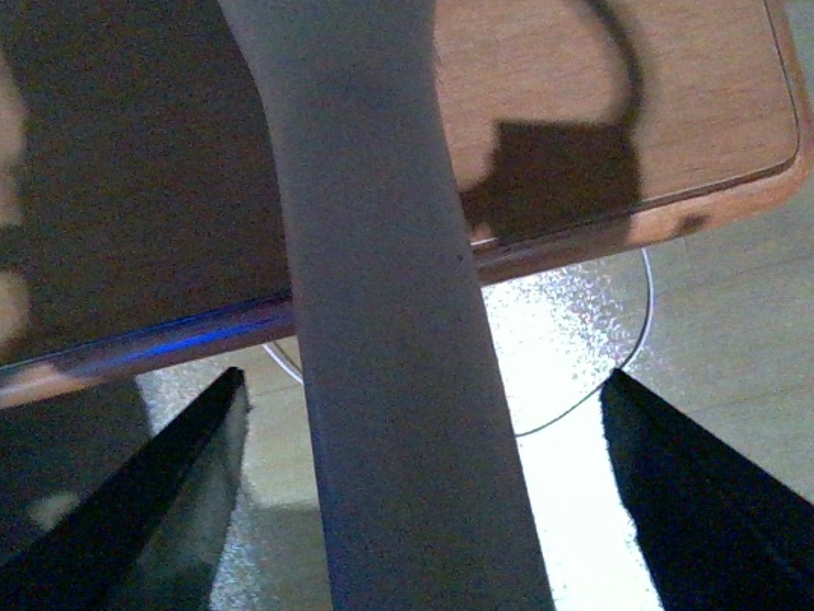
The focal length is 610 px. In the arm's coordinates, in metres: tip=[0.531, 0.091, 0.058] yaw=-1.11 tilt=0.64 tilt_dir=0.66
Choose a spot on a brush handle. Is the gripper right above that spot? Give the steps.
Brush handle: pixel (372, 264)
Going straight down, the gripper lands at: (418, 391)
Error right in the picture ~ -0.006 m
Error up in the picture ~ 0.020 m
Picture right, in the arm's axes = (cos(yaw), sin(yaw)) = (cos(-1.11), sin(-1.11)) = (0.445, -0.896)
Picture up, in the arm's axes = (-sin(yaw), cos(yaw)) = (0.896, 0.445)
Move = error right * picture right + error up * picture up = -0.006 * (0.445, -0.896) + 0.020 * (0.896, 0.445) = (0.015, 0.014) m
New position = tip + move = (0.531, 0.091) + (0.015, 0.014) = (0.546, 0.105) m
Distance to move = sqrt(0.015**2 + 0.014**2) = 0.021 m
Lined up (within 0.02 m)? 0.021 >= 0.02, so no
